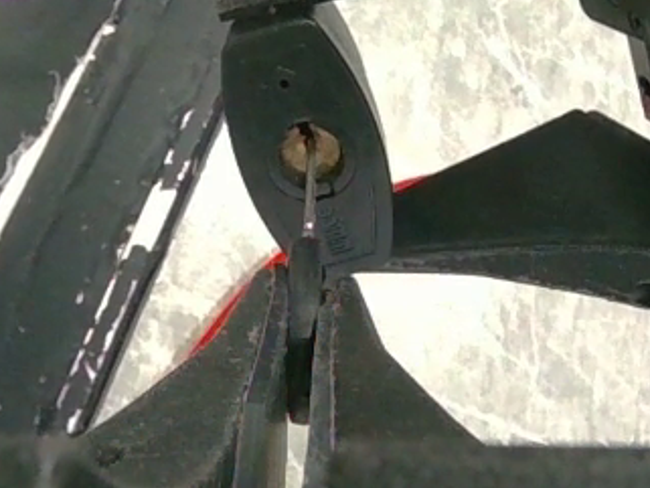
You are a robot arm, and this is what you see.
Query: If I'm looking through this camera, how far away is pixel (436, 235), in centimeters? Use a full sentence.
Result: Relative to the camera, pixel (436, 235) sits at a depth of 19.1 centimeters.
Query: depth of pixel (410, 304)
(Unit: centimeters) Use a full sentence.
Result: The estimated depth of pixel (410, 304) from the camera is 44.0 centimeters.
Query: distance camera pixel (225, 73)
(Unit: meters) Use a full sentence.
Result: In this image, the depth of pixel (225, 73) is roughly 0.169 meters.
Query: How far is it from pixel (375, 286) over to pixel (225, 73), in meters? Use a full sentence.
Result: The distance from pixel (375, 286) to pixel (225, 73) is 0.274 meters.
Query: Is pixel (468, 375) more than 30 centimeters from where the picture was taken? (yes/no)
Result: yes
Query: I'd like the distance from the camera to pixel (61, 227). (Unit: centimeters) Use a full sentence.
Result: Along the camera's viewing axis, pixel (61, 227) is 38.0 centimeters out.
